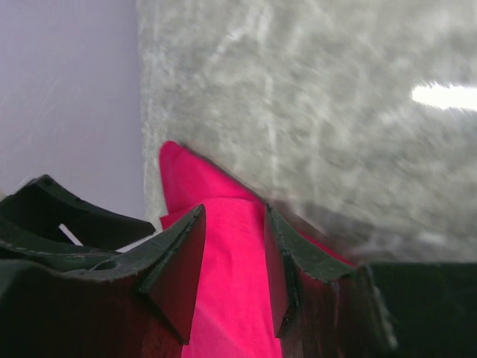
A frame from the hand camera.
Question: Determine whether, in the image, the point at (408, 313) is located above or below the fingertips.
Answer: below

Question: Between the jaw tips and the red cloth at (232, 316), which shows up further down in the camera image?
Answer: the red cloth at (232, 316)

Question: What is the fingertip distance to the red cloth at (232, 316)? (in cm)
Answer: approx 9.5 cm

